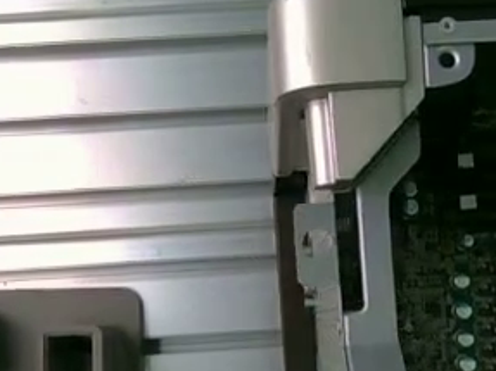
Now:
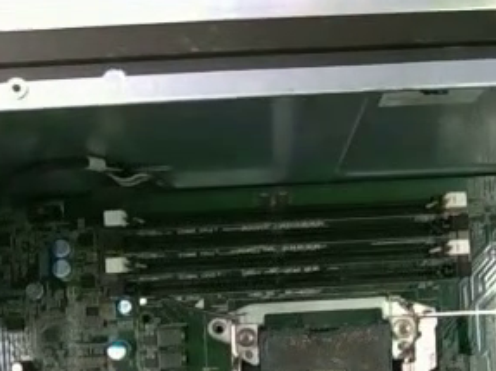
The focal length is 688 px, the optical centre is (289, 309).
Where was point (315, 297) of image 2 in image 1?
out of view
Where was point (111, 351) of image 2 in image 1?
[457, 281]
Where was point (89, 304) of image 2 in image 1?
[428, 240]
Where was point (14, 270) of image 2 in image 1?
hidden
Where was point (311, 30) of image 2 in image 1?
out of view
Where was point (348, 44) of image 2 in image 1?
out of view
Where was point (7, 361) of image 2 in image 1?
hidden
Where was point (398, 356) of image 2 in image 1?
out of view
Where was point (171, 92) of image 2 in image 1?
out of view
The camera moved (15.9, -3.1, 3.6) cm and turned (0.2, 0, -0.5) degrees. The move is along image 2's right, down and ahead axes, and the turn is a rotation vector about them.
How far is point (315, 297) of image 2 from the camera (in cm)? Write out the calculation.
Match in image 1: out of view, so can't triangulate
Estimated depth ≈ 30.9 cm
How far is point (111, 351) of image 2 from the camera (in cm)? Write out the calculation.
Match in image 1: (457, 281)
Lens distortion: small
Corrected for the turn = (457, 281) rotated by (-0.2, 0, 0.5) degrees = (457, 285)
Disparity in x = 457 - 111 = 346 px
Pixels from centre = 457 - 289 = 168 px
Depth = (focal length · move right - pixels from centre · move ahead) / disparity = (688 · 15.9 - 168 · 3.6) / 346 = (10939.2 - 604.8) / 346 = 10334.4 / 346 = 29.9 cm
